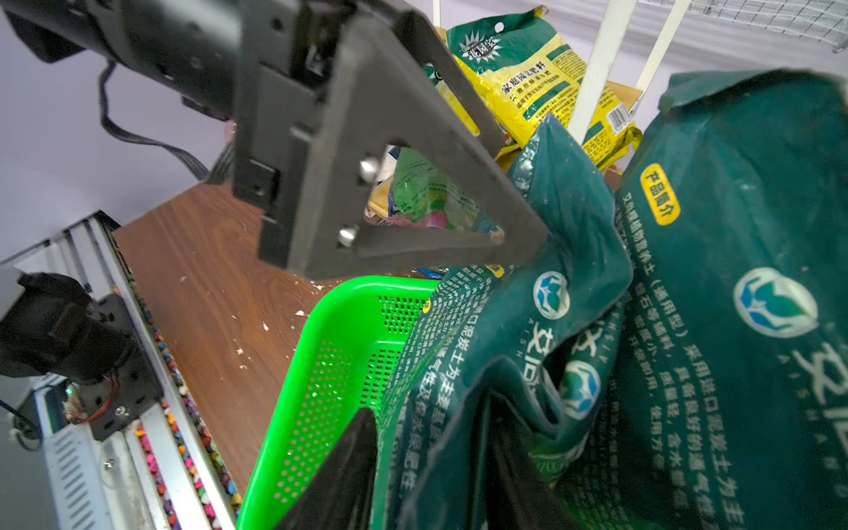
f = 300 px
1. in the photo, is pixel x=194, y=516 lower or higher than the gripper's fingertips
lower
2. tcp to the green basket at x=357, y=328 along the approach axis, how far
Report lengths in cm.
about 22.5 centimetres
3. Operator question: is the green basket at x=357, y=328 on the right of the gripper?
no
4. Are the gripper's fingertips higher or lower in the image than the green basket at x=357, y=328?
lower
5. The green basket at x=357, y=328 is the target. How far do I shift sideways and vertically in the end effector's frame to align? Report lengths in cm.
left by 8.6 centimetres, down by 14.5 centimetres
